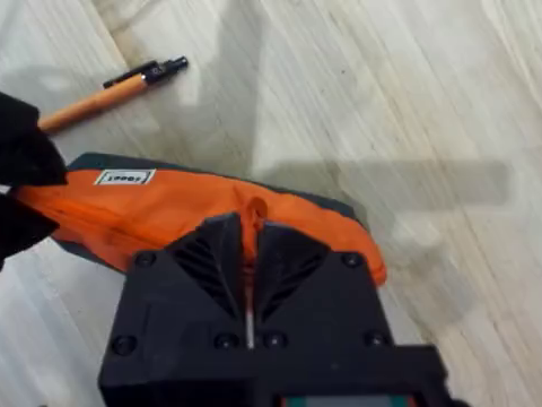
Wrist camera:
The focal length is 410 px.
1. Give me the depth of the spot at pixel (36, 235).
22.1 cm.
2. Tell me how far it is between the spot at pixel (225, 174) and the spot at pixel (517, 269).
20.9 cm.
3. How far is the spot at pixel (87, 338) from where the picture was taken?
31.5 cm.
